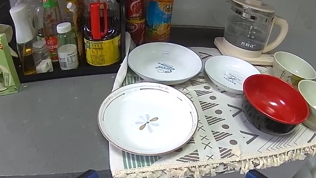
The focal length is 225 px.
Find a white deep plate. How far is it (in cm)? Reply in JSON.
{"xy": [165, 63], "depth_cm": 63.1}
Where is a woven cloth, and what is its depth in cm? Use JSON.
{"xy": [223, 134], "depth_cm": 46.7}
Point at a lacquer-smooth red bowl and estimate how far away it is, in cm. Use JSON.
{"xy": [274, 104], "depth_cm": 52.0}
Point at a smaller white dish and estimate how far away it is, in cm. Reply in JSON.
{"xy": [227, 73], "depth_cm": 62.6}
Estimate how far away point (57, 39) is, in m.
0.50
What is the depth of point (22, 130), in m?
0.41
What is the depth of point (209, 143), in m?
0.44
